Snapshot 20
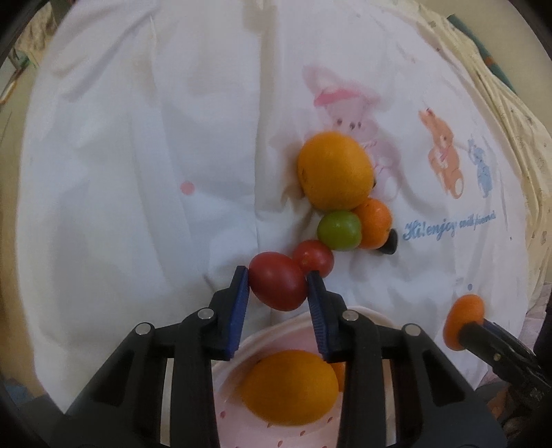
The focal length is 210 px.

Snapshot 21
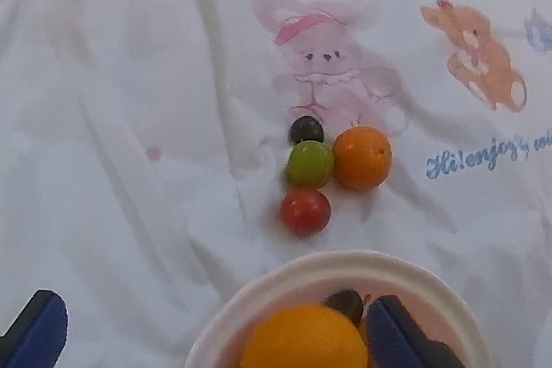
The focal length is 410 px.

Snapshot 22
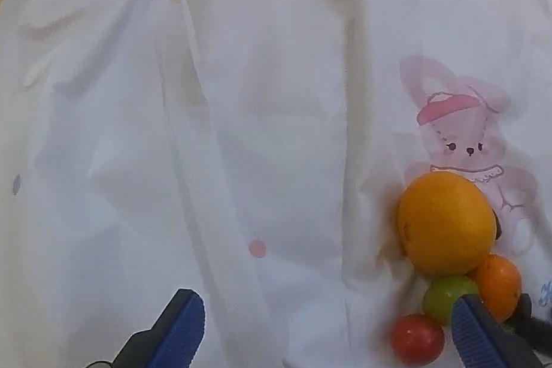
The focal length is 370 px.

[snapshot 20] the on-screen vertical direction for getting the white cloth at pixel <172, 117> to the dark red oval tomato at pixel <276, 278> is down
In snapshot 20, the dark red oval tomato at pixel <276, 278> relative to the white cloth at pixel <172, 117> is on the right.
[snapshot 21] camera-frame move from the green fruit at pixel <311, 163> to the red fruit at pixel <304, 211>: 0.007 m to the left, 0.029 m down and 0.012 m back
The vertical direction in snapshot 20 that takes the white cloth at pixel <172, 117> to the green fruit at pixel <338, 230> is down.
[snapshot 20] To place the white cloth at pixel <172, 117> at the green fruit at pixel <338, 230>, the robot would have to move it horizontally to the right in the image.
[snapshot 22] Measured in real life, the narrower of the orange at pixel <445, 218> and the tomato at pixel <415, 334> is the tomato.
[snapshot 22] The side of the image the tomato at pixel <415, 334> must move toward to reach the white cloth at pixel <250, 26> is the left.
